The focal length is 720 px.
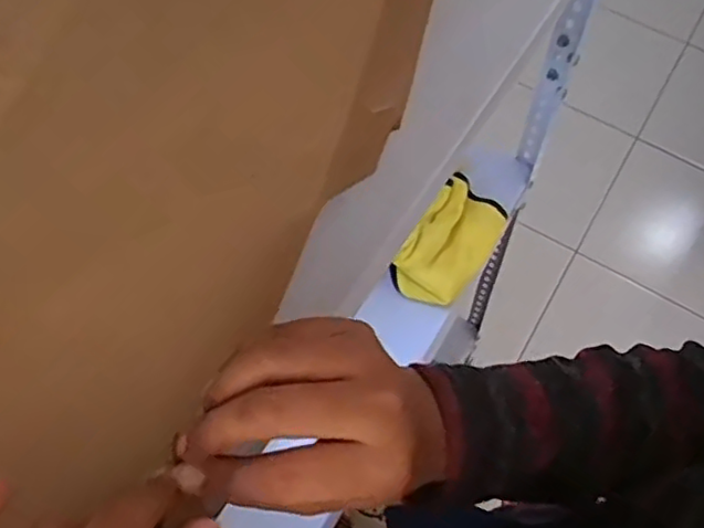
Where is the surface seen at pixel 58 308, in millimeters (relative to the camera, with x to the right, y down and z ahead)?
(-162, 25, 402)

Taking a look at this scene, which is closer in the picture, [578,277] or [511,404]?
[511,404]

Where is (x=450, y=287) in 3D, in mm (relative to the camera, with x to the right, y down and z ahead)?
(110, 27, 798)

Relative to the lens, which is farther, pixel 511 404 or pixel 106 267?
pixel 106 267

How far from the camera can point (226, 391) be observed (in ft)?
0.86

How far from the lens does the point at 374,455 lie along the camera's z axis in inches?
10.05

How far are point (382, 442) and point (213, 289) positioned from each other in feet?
0.64

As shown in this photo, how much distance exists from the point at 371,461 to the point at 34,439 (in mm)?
222

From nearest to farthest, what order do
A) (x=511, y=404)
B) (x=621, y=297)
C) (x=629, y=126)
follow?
1. (x=511, y=404)
2. (x=621, y=297)
3. (x=629, y=126)

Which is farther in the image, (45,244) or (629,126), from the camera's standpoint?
(629,126)

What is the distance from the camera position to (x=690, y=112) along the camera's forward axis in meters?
1.86

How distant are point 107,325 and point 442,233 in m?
0.48

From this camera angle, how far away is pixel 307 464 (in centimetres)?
25.6

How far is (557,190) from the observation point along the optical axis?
6.679 ft

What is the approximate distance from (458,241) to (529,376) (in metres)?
0.50

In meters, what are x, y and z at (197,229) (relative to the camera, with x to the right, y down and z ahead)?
(-0.089, -0.020, 0.419)

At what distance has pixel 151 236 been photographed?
41.6 centimetres

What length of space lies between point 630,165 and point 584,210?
0.741ft

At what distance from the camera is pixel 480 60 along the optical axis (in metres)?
0.80

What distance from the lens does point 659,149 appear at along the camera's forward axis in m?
1.82

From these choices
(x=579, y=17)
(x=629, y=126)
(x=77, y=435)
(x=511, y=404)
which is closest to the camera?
(x=511, y=404)

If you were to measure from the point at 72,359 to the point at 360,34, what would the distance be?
1.014 feet

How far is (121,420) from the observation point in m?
0.41
